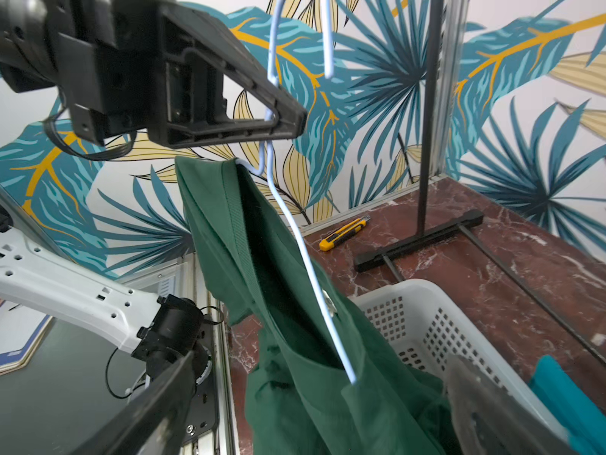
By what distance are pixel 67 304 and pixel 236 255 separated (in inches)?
9.98

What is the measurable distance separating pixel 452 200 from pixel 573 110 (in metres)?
0.28

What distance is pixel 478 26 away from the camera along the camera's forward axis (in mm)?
558

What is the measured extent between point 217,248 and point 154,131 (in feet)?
0.38

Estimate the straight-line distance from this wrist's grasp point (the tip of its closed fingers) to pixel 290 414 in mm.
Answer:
224

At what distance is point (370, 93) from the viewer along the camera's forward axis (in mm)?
629

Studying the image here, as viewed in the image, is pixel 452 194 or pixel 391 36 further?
pixel 452 194

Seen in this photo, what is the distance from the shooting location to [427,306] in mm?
378

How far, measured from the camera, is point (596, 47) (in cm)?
39.2

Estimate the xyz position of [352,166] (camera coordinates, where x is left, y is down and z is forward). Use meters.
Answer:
(-0.145, -0.164, 0.723)

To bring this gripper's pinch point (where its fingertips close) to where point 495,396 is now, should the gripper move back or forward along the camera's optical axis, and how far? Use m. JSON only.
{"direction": "back", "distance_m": 0.026}

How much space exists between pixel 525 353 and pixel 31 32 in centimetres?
60.6

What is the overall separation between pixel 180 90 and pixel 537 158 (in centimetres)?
70.0

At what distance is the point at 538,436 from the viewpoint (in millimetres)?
57

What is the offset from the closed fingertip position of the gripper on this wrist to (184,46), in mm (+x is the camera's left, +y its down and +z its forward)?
(66, -135, 37)

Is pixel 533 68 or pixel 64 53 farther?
pixel 533 68

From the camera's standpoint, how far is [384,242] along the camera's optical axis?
60.2 cm

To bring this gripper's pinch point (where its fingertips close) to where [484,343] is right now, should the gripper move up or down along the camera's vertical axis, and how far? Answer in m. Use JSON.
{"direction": "down", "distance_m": 0.083}

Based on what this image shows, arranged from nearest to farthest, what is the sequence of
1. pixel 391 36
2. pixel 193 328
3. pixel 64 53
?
pixel 64 53, pixel 193 328, pixel 391 36

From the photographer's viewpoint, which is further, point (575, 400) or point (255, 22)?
point (255, 22)

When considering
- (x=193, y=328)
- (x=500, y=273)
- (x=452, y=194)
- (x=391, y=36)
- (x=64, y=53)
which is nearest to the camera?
(x=64, y=53)

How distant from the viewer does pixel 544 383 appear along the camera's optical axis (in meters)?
0.32

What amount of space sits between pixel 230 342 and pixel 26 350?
0.43 metres

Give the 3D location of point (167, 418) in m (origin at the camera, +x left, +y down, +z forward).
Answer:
(0.042, 0.055, 0.083)

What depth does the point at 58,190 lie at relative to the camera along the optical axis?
21.18 inches

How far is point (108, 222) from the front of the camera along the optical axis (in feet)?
1.97

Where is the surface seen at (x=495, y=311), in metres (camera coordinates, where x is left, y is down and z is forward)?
(-0.339, 0.137, 0.427)
